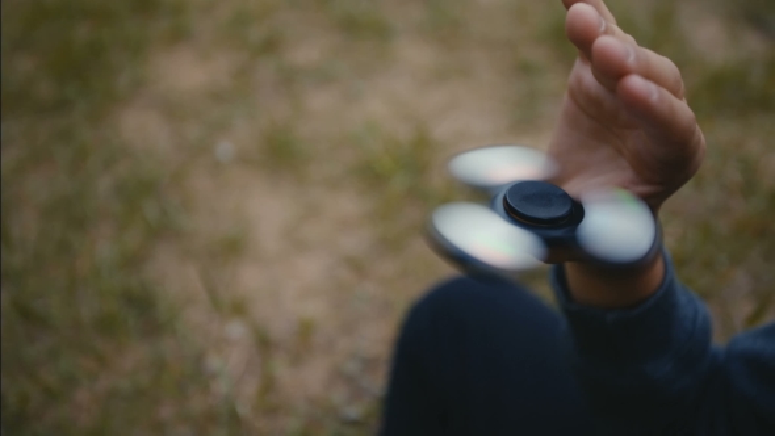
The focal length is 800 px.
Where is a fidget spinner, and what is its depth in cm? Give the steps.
Location: (536, 217)
Edges: (436, 209), (657, 230)
Span in pixels = √((657 - 436)² + (230 - 209)²) = 222 px
True span ≈ 7.2 cm
Depth = focal length · true span / span in pixels = 800 · 7.2 / 222 = 25.9 cm
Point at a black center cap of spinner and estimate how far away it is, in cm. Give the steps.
Location: (537, 202)
Edges: (503, 197), (572, 209)
Span in pixels = √((572 - 503)² + (209 - 197)²) = 70 px
True span ≈ 2.3 cm
Depth = focal length · true span / span in pixels = 800 · 2.3 / 70 = 26.3 cm
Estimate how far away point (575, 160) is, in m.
0.295
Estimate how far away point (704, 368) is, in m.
0.303
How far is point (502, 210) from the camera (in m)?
0.261
